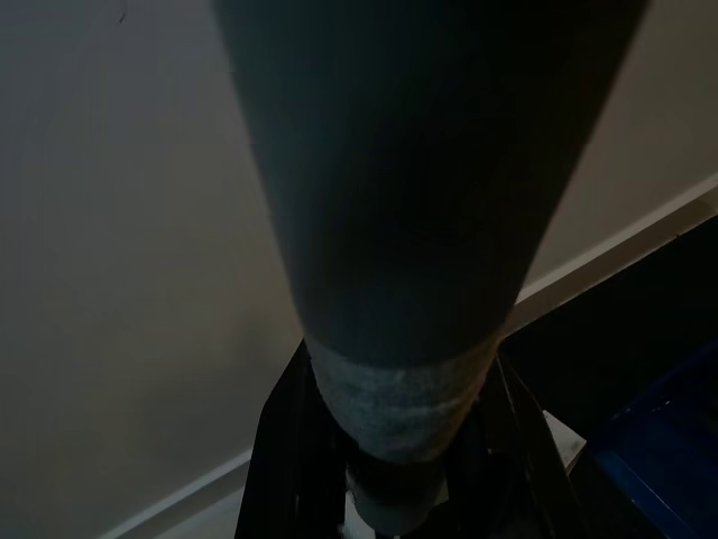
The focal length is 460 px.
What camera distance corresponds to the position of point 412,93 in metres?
0.04

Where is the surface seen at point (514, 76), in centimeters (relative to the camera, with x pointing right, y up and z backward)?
(1.2, 1.6, -3.7)

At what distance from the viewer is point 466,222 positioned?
0.133ft

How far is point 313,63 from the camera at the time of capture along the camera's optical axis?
75 mm

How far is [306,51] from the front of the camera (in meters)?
0.08

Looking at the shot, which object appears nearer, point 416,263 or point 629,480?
point 416,263

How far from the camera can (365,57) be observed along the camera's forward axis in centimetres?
6.6

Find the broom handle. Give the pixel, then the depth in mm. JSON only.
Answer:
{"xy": [415, 225], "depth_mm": 42}

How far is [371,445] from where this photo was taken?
0.07 metres

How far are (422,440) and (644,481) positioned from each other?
0.72 m

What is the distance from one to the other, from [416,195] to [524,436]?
0.04m

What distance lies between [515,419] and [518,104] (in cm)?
4.8

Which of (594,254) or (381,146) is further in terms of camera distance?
(594,254)

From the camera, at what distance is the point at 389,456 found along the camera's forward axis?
6.7 centimetres

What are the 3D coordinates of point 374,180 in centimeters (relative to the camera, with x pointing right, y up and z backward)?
(0.1, 0.8, -4.2)

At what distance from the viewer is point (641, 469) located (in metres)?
0.62

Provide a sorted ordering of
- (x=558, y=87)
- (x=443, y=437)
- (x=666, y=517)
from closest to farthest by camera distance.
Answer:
(x=558, y=87)
(x=443, y=437)
(x=666, y=517)
